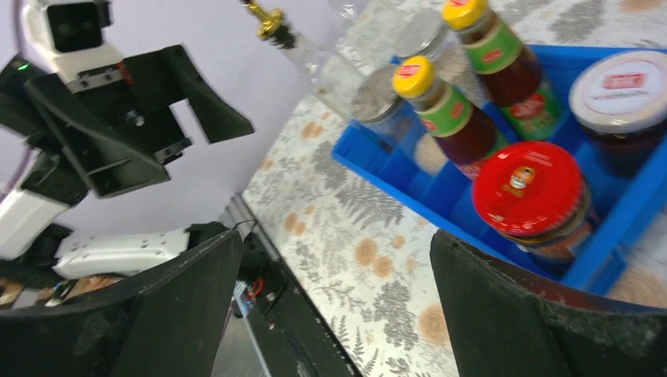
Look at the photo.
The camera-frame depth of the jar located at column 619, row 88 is 240 mm.
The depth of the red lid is 217 mm.
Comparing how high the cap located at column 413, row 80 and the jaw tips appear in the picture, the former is higher.
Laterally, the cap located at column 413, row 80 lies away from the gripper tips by 58 mm to the right.
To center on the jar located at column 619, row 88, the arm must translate right.
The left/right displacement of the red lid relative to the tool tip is 123 mm to the right.
